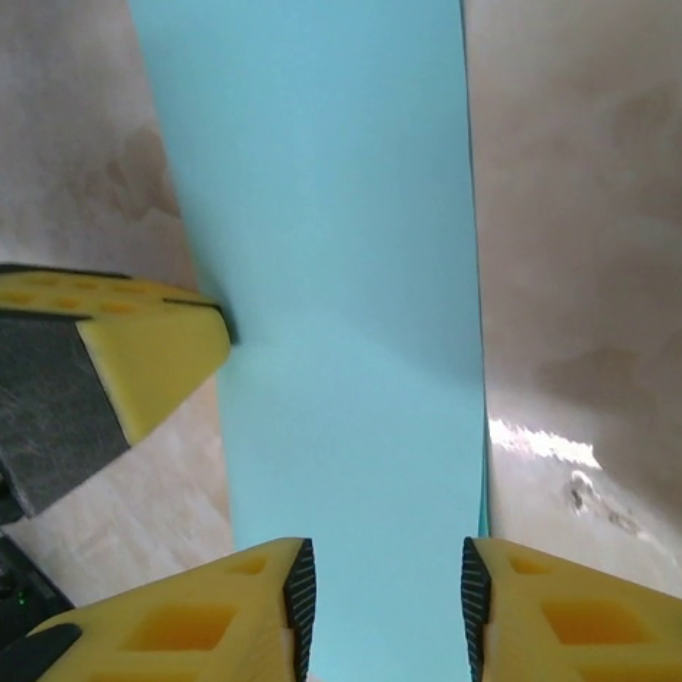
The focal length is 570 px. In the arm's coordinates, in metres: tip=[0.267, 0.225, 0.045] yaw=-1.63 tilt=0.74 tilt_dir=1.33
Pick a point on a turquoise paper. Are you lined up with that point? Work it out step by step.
Turquoise paper: pixel (314, 116)
Going straight down, the gripper lands at: (503, 477)
Offset right in the picture ≈ -0.051 m
Offset up in the picture ≈ 0.072 m
Picture right, in the arm's axes = (cos(yaw), sin(yaw)) = (cos(-1.63), sin(-1.63)) = (-0.059, -0.998)
Picture up, in the arm's axes = (-sin(yaw), cos(yaw)) = (0.998, -0.059)
Move = offset right × picture right + offset up × picture up = -0.051 × (-0.059, -0.998) + 0.072 × (0.998, -0.059) = (0.075, 0.047) m
Target = tip + move = (0.267, 0.225) + (0.075, 0.047) = (0.342, 0.272) m
Length of the move = √(0.075² + 0.047²) = 0.089 m
Lined up (within 0.02 m)? 0.089 ≥ 0.02, so no
